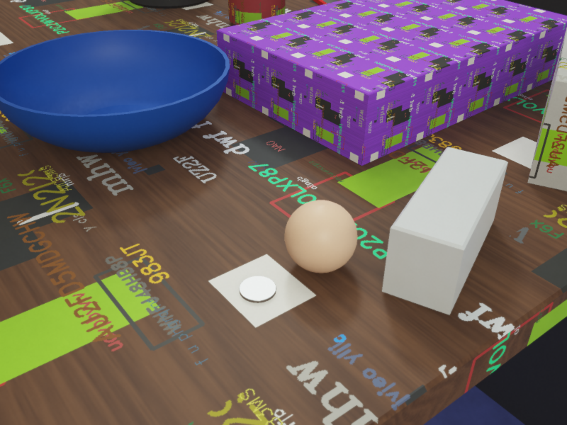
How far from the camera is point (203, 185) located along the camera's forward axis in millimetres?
417

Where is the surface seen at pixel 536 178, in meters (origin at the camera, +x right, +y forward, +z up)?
(0.173, 0.418, 0.023)

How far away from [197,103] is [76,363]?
0.202 m

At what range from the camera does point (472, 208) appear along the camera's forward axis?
316mm

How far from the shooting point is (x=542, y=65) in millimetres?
553

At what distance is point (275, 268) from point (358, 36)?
0.824ft

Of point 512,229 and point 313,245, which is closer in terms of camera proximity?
point 313,245

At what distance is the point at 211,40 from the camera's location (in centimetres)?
66.4

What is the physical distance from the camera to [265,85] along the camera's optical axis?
1.622 ft

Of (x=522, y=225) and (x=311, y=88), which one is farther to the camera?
(x=311, y=88)

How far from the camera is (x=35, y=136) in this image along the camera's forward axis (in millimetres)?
420

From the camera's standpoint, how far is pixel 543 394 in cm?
117.5

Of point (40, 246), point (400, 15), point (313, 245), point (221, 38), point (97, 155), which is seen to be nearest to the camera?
point (313, 245)

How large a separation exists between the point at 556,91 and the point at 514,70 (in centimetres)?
15.0

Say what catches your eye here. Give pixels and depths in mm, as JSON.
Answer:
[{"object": "block", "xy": [443, 229], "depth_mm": 300}, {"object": "bowl", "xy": [112, 88], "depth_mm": 527}]

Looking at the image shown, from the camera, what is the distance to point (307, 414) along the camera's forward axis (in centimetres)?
26.3

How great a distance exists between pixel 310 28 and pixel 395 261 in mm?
282

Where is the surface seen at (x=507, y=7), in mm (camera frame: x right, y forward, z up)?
(214, 584, 196)
